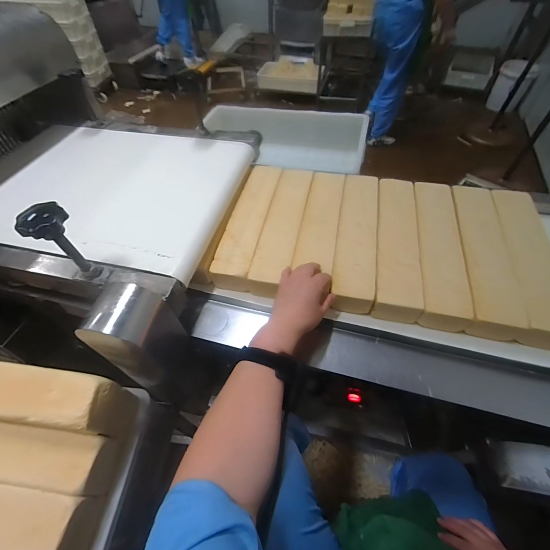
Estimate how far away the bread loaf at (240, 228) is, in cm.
65.2
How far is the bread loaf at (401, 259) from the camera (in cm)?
59.1
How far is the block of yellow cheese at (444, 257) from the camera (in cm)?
57.7
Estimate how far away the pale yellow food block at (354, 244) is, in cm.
60.0
